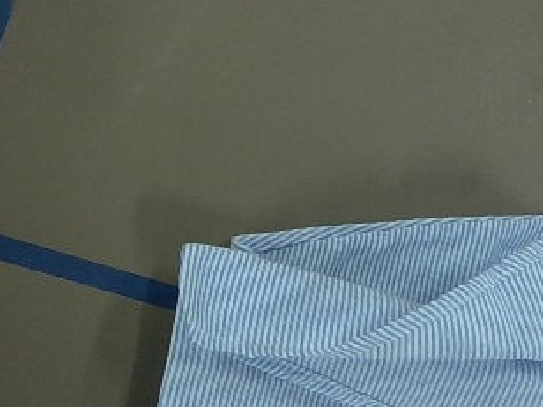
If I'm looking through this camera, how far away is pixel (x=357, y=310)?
approximately 32.3 cm
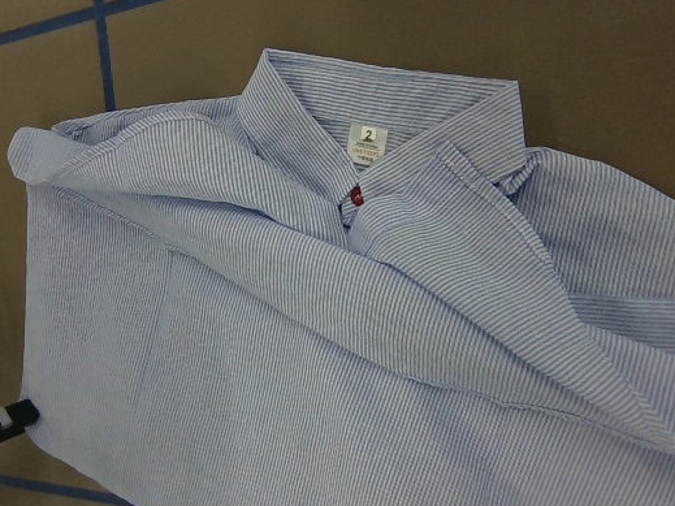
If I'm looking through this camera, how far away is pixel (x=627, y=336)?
approximately 32.2 cm
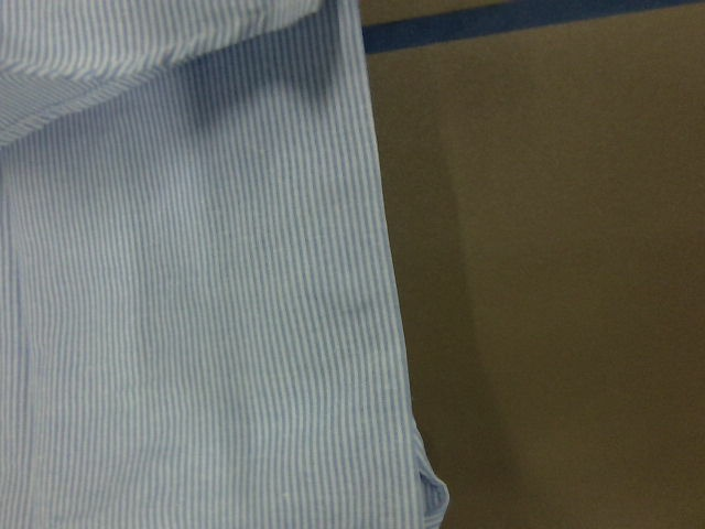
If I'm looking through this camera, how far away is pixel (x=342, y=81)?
approximately 17.3 cm
